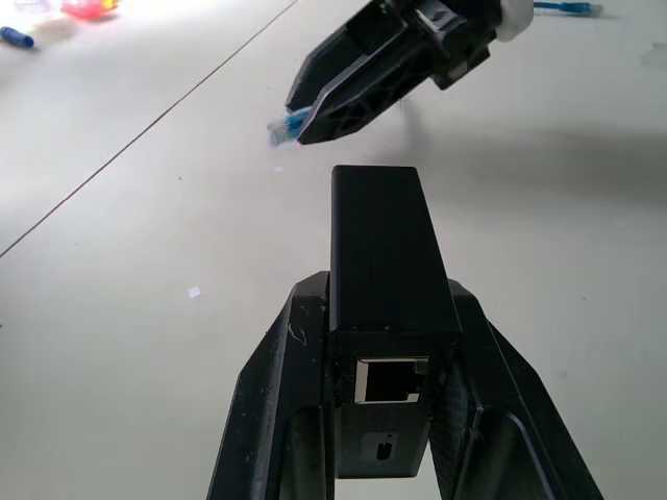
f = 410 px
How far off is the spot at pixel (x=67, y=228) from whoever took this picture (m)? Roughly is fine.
Its depth is about 0.23m.
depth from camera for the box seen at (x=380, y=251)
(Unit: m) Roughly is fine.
The depth is 0.07m.
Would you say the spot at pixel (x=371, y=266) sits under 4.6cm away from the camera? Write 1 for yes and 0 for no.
0
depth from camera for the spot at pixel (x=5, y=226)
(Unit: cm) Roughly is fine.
The camera is 23cm from the spot at pixel (x=5, y=226).
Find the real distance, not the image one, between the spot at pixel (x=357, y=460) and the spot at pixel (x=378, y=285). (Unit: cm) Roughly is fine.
Approximately 4cm.
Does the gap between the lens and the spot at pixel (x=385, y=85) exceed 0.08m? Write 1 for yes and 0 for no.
1
